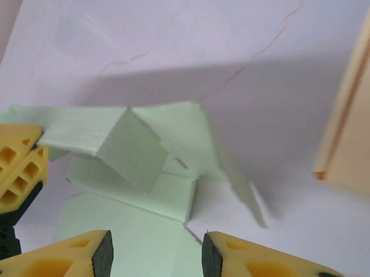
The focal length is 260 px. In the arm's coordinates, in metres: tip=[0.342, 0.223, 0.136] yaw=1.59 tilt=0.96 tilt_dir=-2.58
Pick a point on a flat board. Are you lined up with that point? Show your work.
Flat board: pixel (351, 122)
Going straight down, the gripper lands at: (259, 239)
Gap right in the picture ≈ 0.065 m
Gap up in the picture ≈ 0.059 m
Picture right, in the arm's axes = (cos(yaw), sin(yaw)) = (cos(1.59), sin(1.59)) = (-0.019, 1.000)
Picture up, in the arm's axes = (-sin(yaw), cos(yaw)) = (-1.000, -0.019)
Move = gap right * picture right + gap up * picture up = 0.065 * (-0.019, 1.000) + 0.059 * (-1.000, -0.019) = (-0.060, 0.064) m
Goal = tip + move = (0.342, 0.223) + (-0.060, 0.064) = (0.282, 0.287) m
Distance to move = sqrt((-0.060)^2 + 0.064^2) = 0.088 m
Lined up (within 0.02 m)? 0.088 >= 0.02, so no
